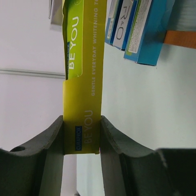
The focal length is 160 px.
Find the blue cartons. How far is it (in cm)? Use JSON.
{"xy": [143, 33], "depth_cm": 23.8}
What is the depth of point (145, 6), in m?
0.237
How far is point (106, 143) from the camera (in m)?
0.080
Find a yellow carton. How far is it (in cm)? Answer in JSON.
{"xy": [83, 81], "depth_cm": 11.8}
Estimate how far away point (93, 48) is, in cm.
11.4
